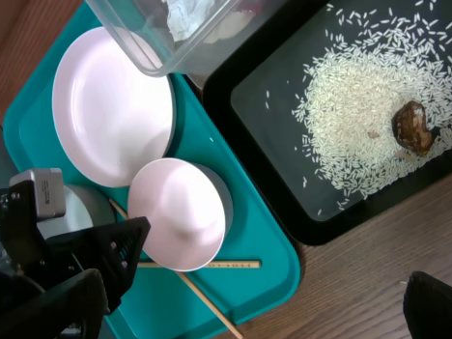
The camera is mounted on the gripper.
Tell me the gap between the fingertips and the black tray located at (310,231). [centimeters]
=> 22.3 centimeters.
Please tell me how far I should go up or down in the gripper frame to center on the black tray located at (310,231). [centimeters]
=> Down 11.0 centimeters.
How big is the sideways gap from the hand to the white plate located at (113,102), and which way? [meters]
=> Left 0.175 meters.
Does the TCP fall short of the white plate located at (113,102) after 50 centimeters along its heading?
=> No.
